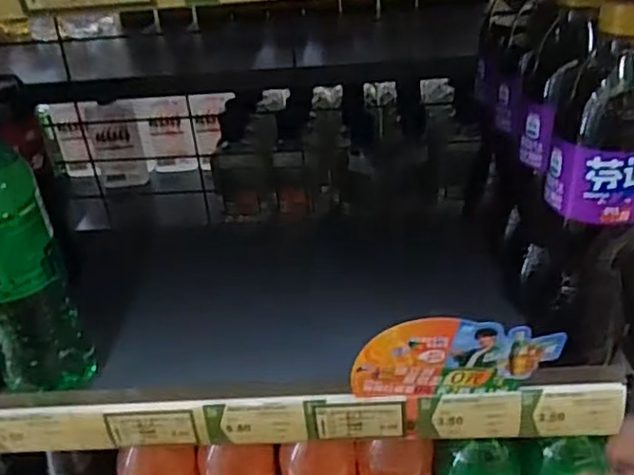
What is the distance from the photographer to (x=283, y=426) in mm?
442

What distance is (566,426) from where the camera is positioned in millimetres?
430

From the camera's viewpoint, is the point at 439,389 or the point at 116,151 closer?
the point at 439,389

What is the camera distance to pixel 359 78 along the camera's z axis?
0.657m

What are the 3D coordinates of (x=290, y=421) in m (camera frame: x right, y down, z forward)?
(-0.018, 0.127, 0.439)

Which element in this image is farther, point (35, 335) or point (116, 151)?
point (116, 151)

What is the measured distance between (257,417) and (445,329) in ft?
0.485

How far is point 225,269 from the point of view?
0.953 metres

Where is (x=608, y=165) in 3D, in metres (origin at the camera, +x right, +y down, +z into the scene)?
(0.160, -0.039, 0.347)

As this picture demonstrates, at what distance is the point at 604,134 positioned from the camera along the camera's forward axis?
353 mm

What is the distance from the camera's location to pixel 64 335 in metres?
0.443

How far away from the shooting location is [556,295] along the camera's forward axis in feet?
1.388

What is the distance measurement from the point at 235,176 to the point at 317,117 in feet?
0.408

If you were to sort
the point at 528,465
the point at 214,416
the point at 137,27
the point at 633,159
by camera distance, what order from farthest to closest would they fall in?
the point at 137,27 > the point at 528,465 > the point at 214,416 > the point at 633,159

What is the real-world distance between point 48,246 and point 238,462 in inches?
8.91

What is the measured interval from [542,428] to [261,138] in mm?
404

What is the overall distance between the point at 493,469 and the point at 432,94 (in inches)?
18.37

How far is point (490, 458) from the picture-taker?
49.5cm

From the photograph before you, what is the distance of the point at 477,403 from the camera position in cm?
42.7

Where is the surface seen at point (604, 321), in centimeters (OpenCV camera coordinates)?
(18.8, 5.5, 41.6)

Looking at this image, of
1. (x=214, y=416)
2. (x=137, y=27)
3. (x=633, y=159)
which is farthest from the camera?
(x=137, y=27)

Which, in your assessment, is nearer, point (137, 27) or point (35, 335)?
point (35, 335)

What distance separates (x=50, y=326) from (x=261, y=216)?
12.53 inches
